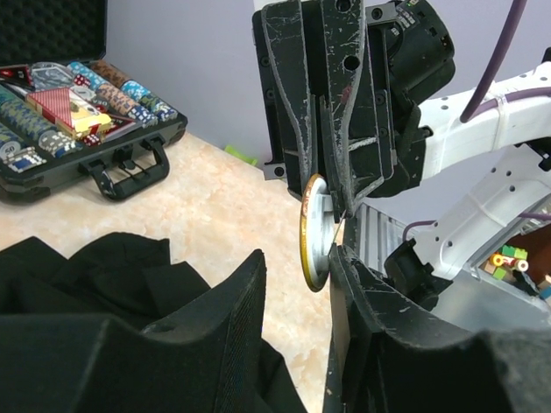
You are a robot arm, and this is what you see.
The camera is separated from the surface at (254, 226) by 656 mm.
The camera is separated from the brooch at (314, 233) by 131 mm.
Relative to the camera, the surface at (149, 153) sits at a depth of 640 mm.
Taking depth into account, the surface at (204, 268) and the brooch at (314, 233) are 436 mm apart.
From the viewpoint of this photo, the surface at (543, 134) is 355 mm away.
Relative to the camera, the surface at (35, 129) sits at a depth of 517 mm.
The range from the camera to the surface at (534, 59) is 609 mm.
